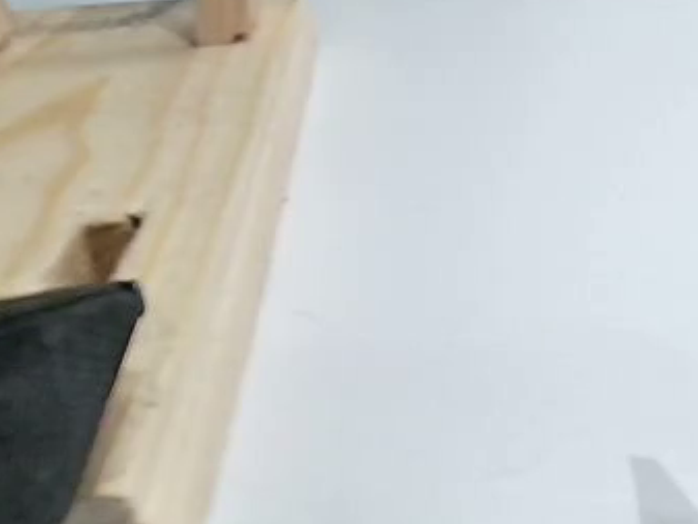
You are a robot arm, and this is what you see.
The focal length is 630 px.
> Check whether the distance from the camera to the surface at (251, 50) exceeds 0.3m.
no
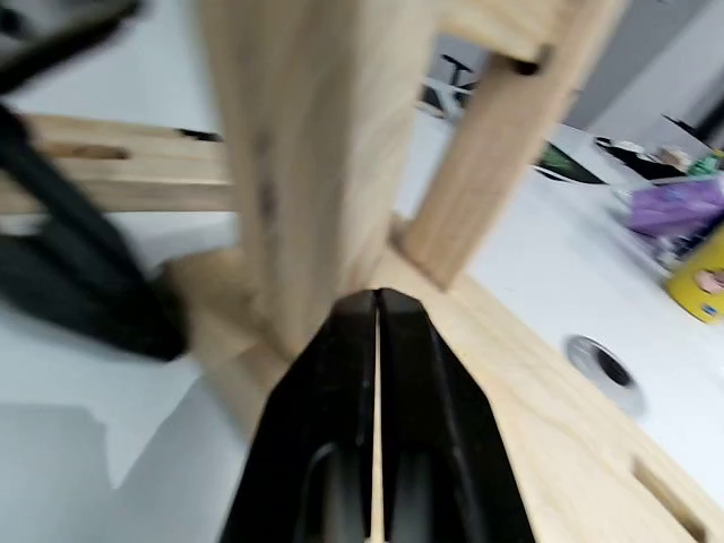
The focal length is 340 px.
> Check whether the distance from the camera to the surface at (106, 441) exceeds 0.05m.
yes
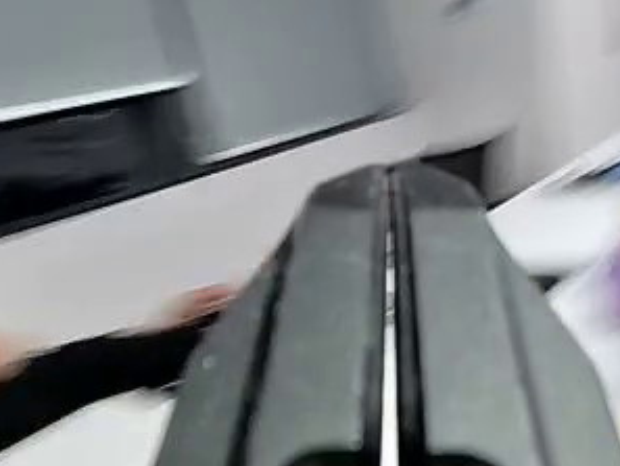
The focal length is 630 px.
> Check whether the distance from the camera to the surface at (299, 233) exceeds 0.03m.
yes
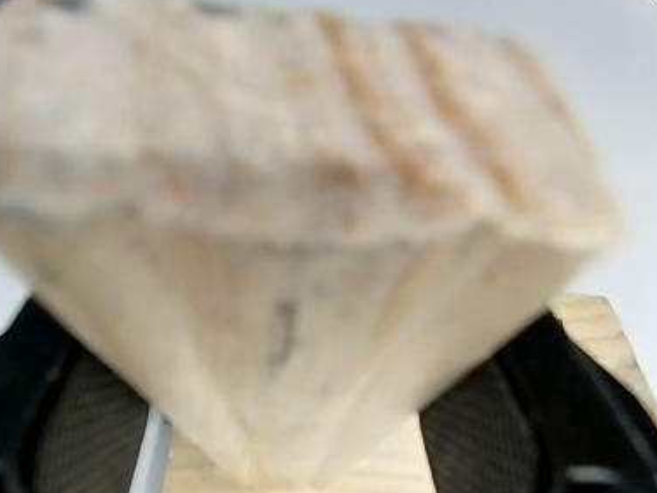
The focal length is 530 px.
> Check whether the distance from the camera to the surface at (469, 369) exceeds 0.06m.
yes
